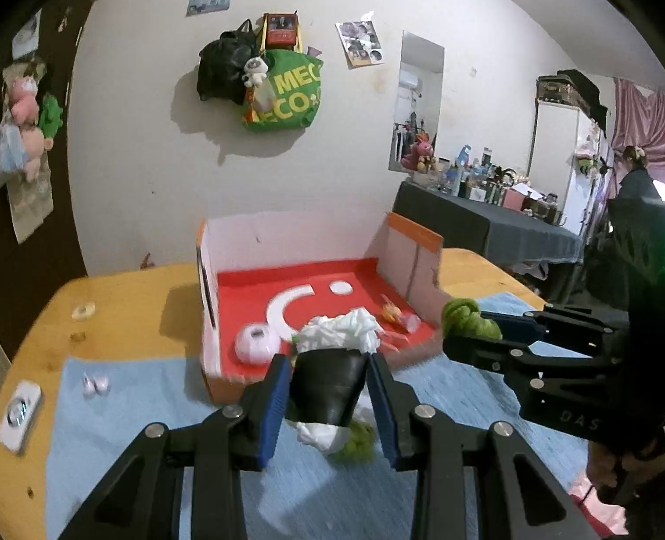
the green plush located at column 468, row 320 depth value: 14.4 cm
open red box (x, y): column 310, row 291
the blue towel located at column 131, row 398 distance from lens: 18.5 cm
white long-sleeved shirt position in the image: not found
